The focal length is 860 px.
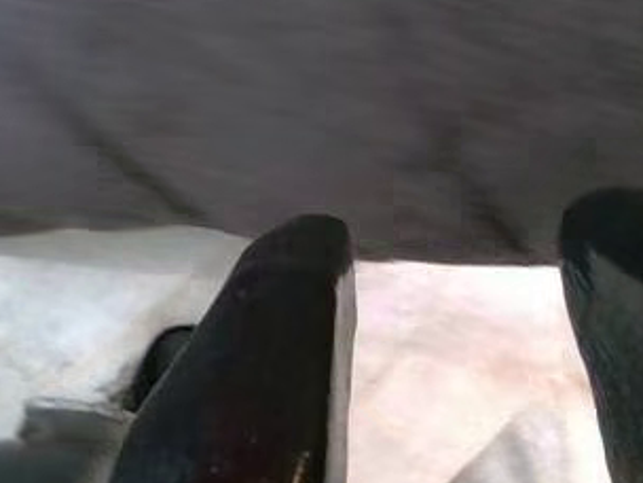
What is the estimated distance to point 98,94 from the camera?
0.131m

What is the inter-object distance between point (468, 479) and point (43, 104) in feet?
1.927

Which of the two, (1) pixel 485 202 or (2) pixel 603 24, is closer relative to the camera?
(2) pixel 603 24

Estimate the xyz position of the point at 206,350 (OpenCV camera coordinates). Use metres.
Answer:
(-0.009, 0.009, 0.069)

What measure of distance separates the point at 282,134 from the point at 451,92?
0.026m

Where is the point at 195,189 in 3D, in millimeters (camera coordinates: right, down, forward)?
(-20, -9, 139)

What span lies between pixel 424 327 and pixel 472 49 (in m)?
0.562

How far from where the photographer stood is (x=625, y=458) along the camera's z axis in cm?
8.4

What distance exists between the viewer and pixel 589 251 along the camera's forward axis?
91 millimetres

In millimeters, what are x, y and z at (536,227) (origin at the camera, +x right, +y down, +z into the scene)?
(32, -2, 127)

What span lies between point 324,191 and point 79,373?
1.779 ft

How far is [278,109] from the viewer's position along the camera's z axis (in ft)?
0.403

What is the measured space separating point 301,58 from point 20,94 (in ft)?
0.162

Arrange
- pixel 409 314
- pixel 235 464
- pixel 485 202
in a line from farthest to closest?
pixel 409 314, pixel 485 202, pixel 235 464

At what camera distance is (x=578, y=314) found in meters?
0.099

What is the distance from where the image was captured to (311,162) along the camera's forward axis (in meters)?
0.127

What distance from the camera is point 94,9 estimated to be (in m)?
0.122

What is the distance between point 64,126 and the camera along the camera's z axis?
0.138m

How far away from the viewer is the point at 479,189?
0.123 m

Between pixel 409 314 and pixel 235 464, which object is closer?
pixel 235 464

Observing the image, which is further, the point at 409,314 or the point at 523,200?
the point at 409,314

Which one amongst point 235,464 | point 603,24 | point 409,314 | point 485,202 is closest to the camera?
point 235,464
